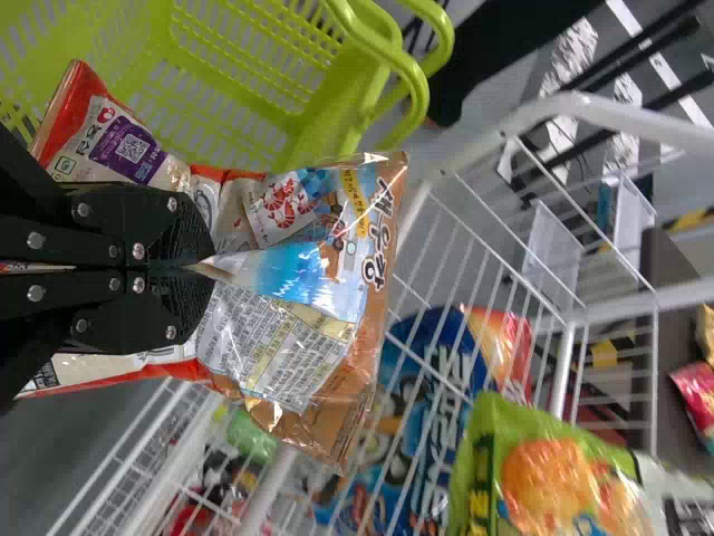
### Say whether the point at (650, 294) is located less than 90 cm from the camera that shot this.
yep

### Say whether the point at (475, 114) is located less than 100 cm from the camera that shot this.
nope

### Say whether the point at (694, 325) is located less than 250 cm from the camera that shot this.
yep

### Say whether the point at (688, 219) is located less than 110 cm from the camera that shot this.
nope

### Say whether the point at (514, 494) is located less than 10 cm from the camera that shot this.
nope

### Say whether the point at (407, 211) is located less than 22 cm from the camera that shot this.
nope

